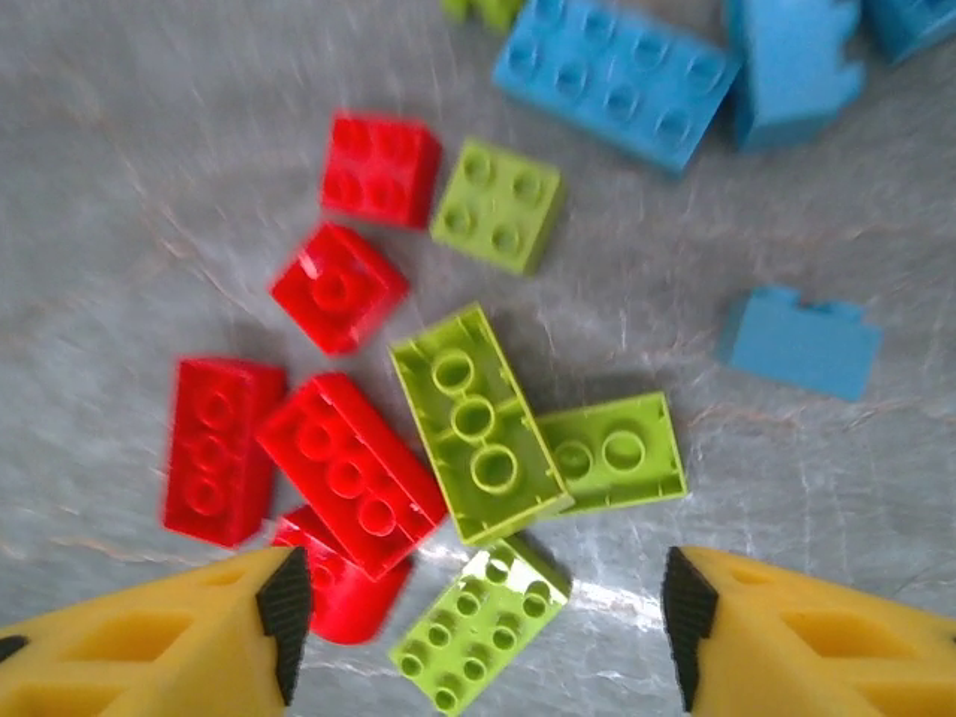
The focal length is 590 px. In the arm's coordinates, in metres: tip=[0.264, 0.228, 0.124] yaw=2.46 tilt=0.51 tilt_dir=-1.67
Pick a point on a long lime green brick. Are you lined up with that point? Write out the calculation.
Long lime green brick: pixel (475, 423)
Going straight down, the gripper lands at: (559, 474)
Offset right in the picture: about -0.026 m
Offset up in the picture: about 0.012 m
Picture right, in the arm's axes = (cos(yaw), sin(yaw)) = (cos(2.46), sin(2.46)) = (-0.777, 0.630)
Picture up, in the arm's axes = (-sin(yaw), cos(yaw)) = (-0.630, -0.777)
Move = offset right * picture right + offset up * picture up = -0.026 * (-0.777, 0.630) + 0.012 * (-0.630, -0.777) = (0.013, -0.026) m
Target = tip + move = (0.264, 0.228) + (0.013, -0.026) = (0.277, 0.202) m
Length of the move = sqrt(0.013^2 + (-0.026)^2) = 0.029 m
Lined up (within 0.02 m)? 0.029 >= 0.02, so no
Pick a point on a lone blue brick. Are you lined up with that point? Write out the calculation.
Lone blue brick: pixel (798, 342)
Going straight down, the gripper lands at: (559, 474)
Offset right in the picture: about 0.059 m
Offset up in the picture: about 0.036 m
Picture right, in the arm's axes = (cos(yaw), sin(yaw)) = (cos(2.46), sin(2.46)) = (-0.777, 0.630)
Picture up, in the arm's axes = (-sin(yaw), cos(yaw)) = (-0.630, -0.777)
Move = offset right * picture right + offset up * picture up = 0.059 * (-0.777, 0.630) + 0.036 * (-0.630, -0.777) = (-0.069, 0.009) m
Target = tip + move = (0.264, 0.228) + (-0.069, 0.009) = (0.195, 0.237) m
Length of the move = sqrt((-0.069)^2 + 0.009^2) = 0.070 m
Lined up (within 0.02 m)? 0.070 >= 0.02, so no
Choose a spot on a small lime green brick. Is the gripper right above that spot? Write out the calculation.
Small lime green brick: pixel (478, 605)
Going straight down, the gripper lands at: (559, 474)
Offset right in the picture: about -0.030 m
Offset up in the picture: about -0.052 m
Picture right, in the arm's axes = (cos(yaw), sin(yaw)) = (cos(2.46), sin(2.46)) = (-0.777, 0.630)
Picture up, in the arm's axes = (-sin(yaw), cos(yaw)) = (-0.630, -0.777)
Move = offset right * picture right + offset up * picture up = -0.030 * (-0.777, 0.630) + (-0.052) * (-0.630, -0.777) = (0.056, 0.022) m
Target = tip + move = (0.264, 0.228) + (0.056, 0.022) = (0.320, 0.250) m
Length of the move = sqrt(0.056^2 + 0.022^2) = 0.060 m
Lined up (within 0.02 m)? 0.060 >= 0.02, so no
